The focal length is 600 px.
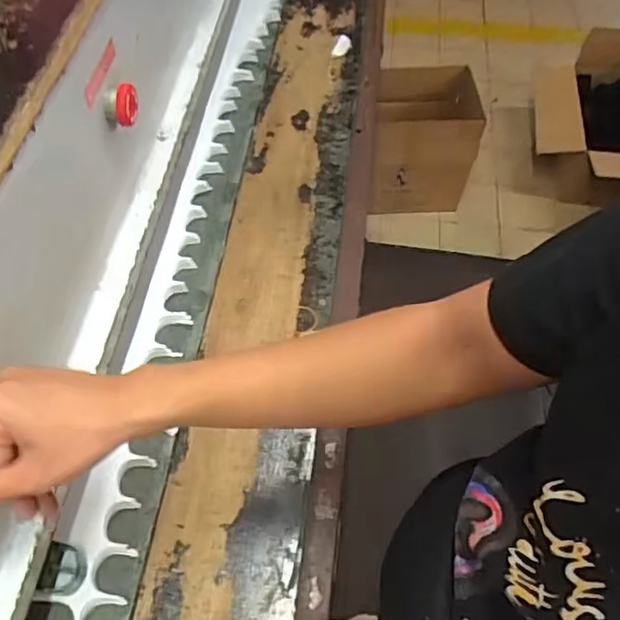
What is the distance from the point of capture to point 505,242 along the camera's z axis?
2.031 m

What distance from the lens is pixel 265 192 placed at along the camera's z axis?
81.1cm

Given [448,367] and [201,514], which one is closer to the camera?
[448,367]

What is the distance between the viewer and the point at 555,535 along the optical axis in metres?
0.362

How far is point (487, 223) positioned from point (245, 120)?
1379mm

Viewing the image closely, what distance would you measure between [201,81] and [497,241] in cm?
142.9

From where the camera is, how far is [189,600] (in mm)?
523

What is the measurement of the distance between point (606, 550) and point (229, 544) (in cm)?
33.9

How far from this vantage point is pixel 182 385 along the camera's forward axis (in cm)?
39.3

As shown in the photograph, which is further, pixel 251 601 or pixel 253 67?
pixel 253 67

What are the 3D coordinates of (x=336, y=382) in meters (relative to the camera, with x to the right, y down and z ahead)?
(0.017, 0.052, 0.429)

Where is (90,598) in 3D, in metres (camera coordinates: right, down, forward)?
(-0.194, 0.254, 0.506)

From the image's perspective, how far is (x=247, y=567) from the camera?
541 mm

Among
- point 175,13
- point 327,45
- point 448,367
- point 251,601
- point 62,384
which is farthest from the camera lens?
point 327,45

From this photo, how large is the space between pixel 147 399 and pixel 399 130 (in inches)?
61.11

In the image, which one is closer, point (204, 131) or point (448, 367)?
point (448, 367)

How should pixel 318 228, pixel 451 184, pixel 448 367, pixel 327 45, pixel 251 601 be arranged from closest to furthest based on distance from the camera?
pixel 448 367 < pixel 251 601 < pixel 318 228 < pixel 327 45 < pixel 451 184

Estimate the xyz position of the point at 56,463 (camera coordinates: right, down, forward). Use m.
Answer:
(-0.159, 0.096, 0.359)

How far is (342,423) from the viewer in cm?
44.2

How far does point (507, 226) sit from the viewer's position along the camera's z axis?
2052 mm

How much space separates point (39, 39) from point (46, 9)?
0.111ft

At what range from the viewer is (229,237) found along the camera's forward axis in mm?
756

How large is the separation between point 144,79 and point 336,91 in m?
0.365
